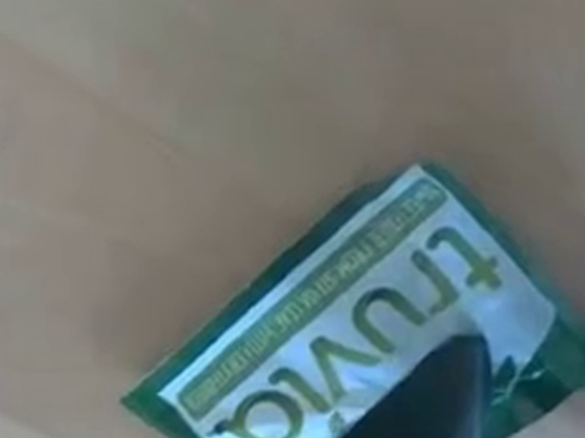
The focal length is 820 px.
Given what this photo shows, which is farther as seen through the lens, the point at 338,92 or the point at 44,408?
the point at 44,408

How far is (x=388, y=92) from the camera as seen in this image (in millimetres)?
87

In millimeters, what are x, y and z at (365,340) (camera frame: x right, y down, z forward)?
(9, 14, 96)

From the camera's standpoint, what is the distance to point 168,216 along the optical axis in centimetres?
9.7

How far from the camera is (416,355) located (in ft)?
0.312

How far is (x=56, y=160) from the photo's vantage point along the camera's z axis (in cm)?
9.7

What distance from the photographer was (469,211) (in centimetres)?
9.0

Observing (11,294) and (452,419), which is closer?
(452,419)

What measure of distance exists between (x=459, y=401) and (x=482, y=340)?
0.018 meters

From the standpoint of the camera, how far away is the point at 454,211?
0.090 m

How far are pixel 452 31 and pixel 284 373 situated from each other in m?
0.044

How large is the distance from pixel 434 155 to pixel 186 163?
0.027m

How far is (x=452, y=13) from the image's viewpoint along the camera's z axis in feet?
0.272

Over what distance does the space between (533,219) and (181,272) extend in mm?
41

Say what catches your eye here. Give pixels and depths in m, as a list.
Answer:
- single green-and-white Truvia packet (343,327): 0.096 m

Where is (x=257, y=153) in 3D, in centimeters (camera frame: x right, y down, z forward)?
(-0.3, -0.7, 9.2)

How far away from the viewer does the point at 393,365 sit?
9.6cm
